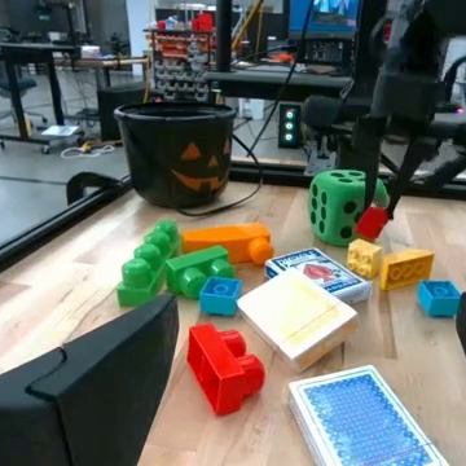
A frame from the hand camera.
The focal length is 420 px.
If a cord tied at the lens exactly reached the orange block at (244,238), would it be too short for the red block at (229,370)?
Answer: No.
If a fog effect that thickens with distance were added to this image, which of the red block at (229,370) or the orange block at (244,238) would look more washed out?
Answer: The orange block.
